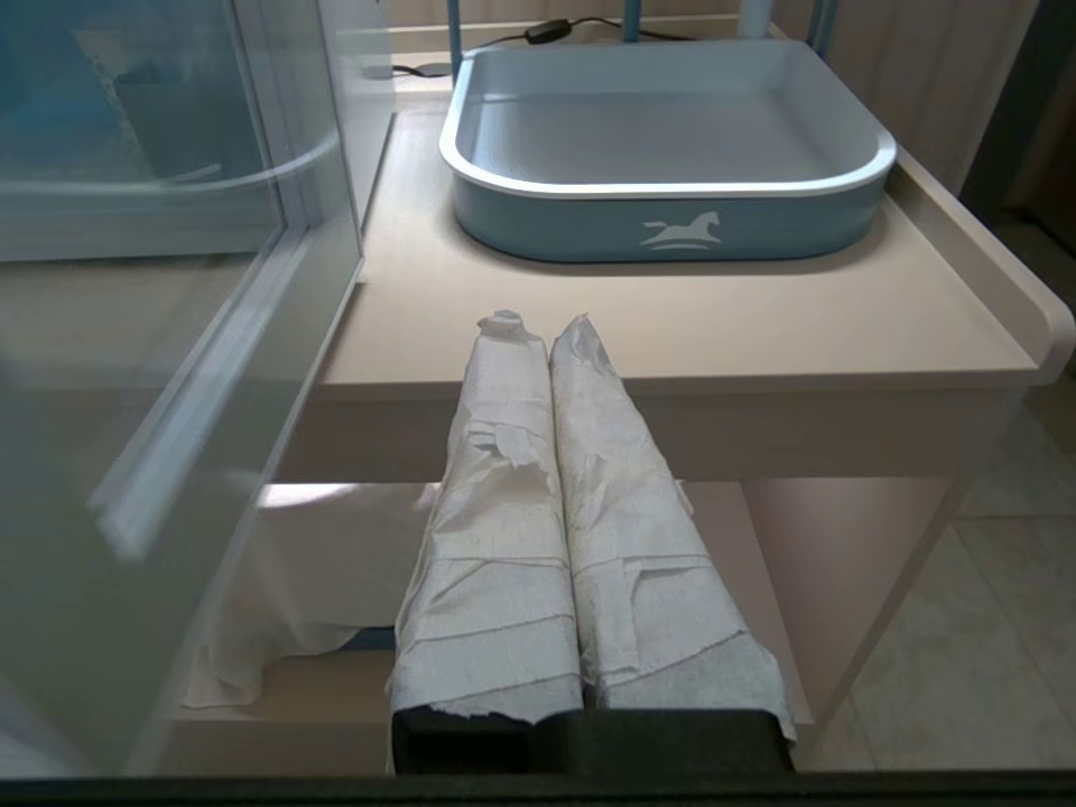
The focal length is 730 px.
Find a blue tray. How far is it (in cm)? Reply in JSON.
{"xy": [670, 213], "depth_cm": 51.0}
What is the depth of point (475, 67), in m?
0.73
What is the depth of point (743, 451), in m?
0.49
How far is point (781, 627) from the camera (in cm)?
86.6
